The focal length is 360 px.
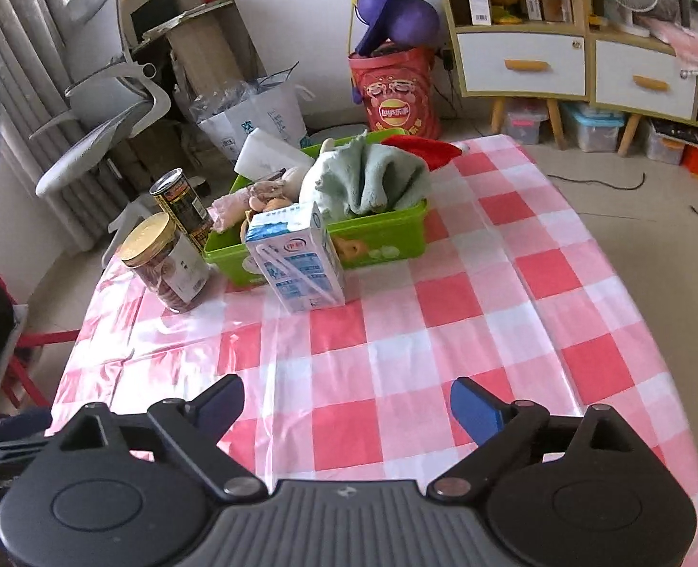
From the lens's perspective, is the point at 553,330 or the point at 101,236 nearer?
the point at 553,330

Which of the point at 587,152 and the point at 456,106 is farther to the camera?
the point at 456,106

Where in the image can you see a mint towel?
(378,176)

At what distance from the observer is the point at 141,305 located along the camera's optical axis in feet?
1.538

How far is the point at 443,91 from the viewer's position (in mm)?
1094

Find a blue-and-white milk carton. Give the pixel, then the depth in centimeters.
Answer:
[296,262], 31.8 centimeters

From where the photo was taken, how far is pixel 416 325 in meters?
0.319

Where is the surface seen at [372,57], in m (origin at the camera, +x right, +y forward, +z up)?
(0.071, 0.910, 0.673)

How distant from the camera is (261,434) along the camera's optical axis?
0.934 feet

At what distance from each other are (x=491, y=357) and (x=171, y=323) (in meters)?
0.377

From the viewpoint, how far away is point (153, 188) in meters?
0.423

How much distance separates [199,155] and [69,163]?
61.4 cm

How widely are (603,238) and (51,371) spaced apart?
1.802 m

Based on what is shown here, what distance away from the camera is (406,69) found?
3.057ft

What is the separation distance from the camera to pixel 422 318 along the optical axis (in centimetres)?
32.3

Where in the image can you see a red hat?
(421, 150)

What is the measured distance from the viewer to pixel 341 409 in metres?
0.283

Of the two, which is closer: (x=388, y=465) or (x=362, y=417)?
(x=388, y=465)

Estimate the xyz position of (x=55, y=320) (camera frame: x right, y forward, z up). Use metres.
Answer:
(-1.268, 1.156, -0.144)

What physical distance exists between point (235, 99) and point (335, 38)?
437 millimetres

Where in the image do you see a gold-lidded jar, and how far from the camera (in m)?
[167, 262], 0.379 m

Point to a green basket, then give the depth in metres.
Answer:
[382, 238], 0.358 metres
